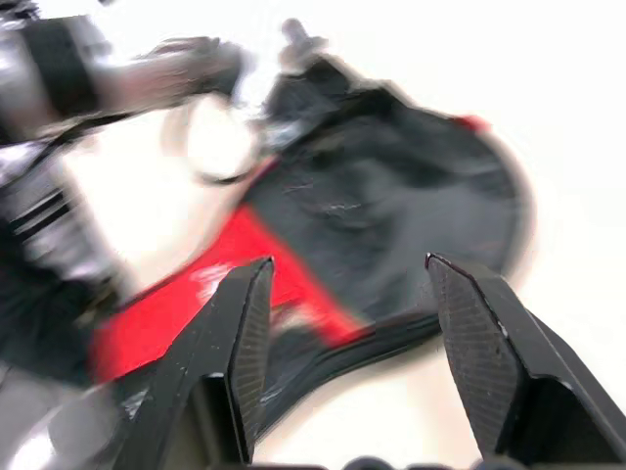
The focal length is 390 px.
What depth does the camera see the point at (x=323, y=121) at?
~29.3 cm
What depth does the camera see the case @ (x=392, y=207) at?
~25.7 cm
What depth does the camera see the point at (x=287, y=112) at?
~30.0 cm
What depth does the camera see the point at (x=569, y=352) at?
~6.6 cm
